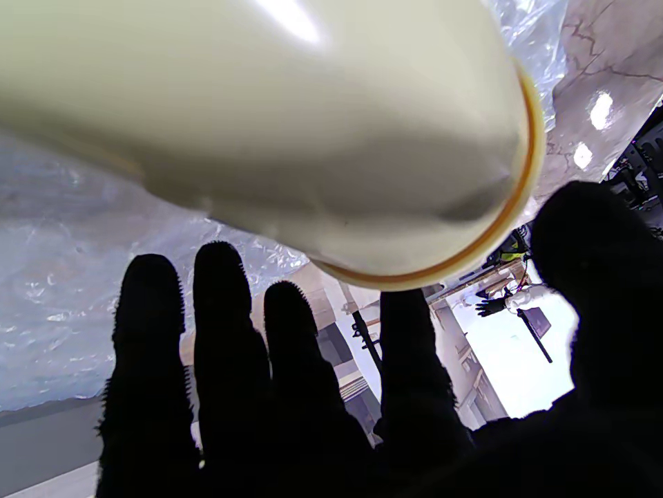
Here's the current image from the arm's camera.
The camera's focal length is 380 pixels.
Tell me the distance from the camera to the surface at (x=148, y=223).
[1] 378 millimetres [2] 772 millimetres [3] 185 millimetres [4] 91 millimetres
3
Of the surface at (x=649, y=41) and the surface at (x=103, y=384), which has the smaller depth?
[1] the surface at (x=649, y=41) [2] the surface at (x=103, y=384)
1
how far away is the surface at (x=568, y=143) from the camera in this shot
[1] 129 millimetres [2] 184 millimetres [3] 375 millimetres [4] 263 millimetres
3
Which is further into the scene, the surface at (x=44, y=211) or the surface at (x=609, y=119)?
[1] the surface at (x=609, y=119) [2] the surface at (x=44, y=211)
1
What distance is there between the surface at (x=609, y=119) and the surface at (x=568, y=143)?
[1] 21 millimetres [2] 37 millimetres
2
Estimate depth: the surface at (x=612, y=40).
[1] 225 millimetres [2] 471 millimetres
1
